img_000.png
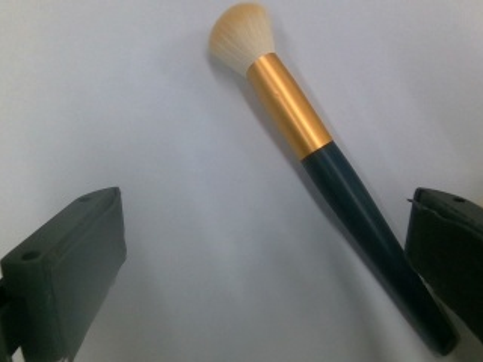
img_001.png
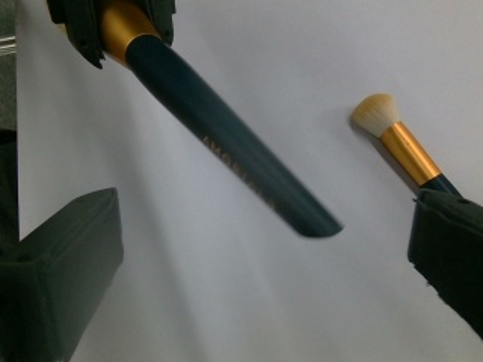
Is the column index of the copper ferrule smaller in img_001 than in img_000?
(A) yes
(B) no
B
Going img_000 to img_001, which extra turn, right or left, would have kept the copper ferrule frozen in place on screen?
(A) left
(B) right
B
